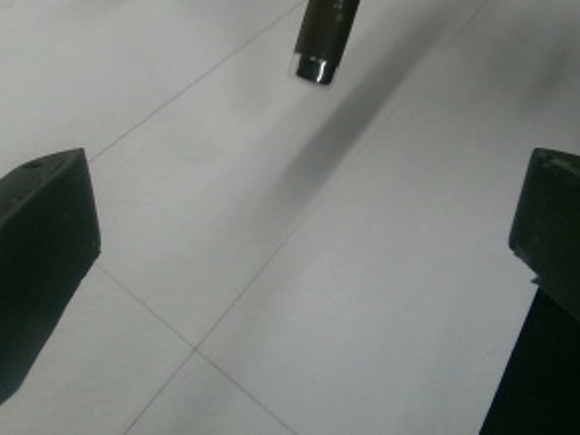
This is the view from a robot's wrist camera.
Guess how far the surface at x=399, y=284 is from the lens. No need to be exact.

20 cm

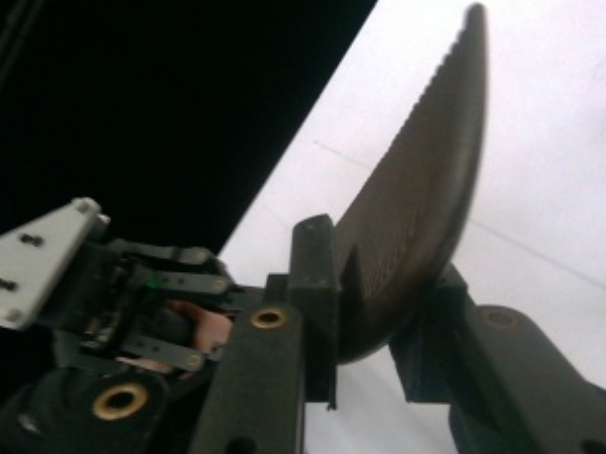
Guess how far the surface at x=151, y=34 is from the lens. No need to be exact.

95 cm

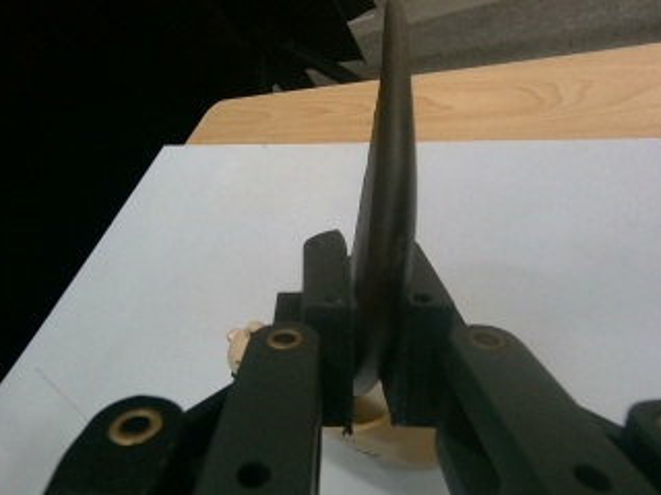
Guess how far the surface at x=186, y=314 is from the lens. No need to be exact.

37 cm

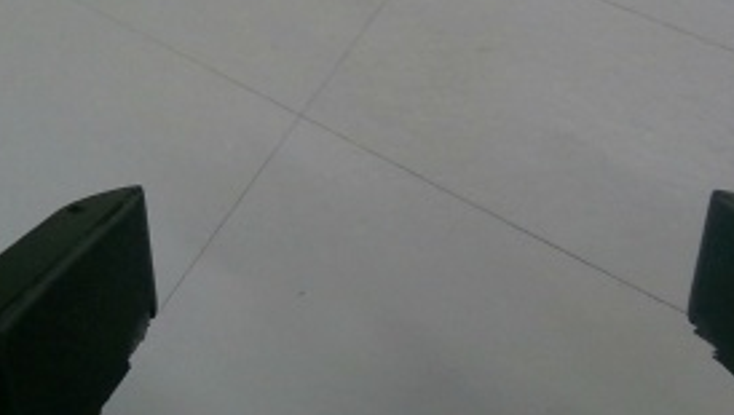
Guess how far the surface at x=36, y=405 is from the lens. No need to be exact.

6 cm

